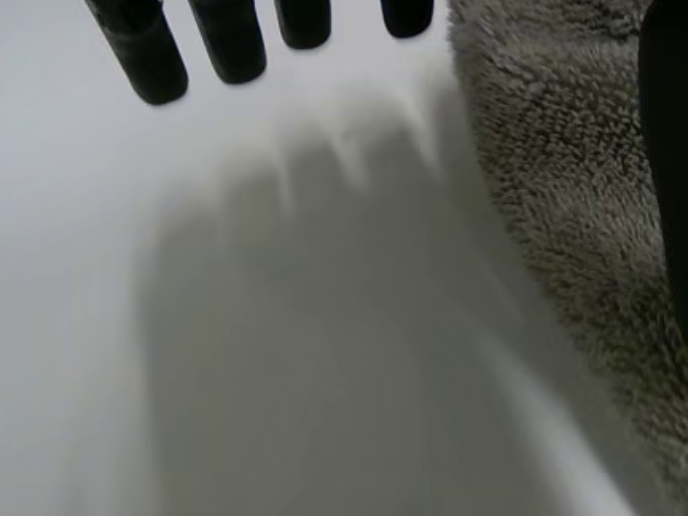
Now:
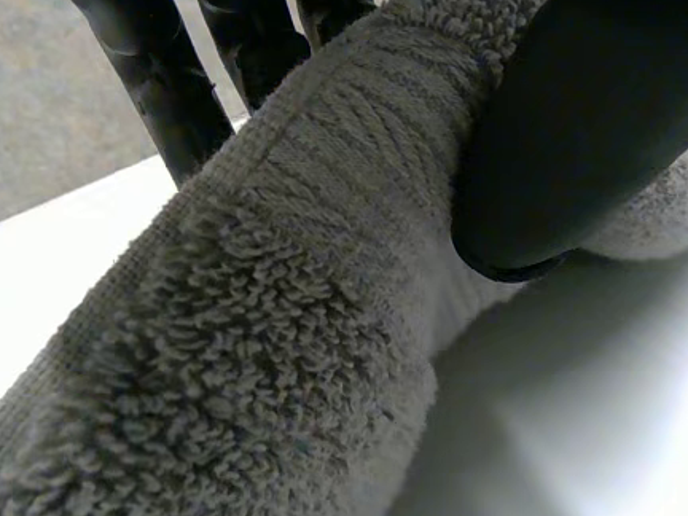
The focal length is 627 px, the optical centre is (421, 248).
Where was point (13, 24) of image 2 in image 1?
out of view
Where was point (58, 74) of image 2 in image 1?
out of view
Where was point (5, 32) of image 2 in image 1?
out of view
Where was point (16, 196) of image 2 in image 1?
out of view
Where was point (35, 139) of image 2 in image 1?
out of view
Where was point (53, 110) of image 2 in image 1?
out of view
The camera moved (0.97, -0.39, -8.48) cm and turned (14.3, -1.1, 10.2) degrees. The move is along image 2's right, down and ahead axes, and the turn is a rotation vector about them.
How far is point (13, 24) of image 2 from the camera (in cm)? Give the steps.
In image 1: out of view, so can't triangulate
Estimated depth ≈ 63.5 cm
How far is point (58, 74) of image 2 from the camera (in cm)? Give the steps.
In image 1: out of view, so can't triangulate
Estimated depth ≈ 66.6 cm
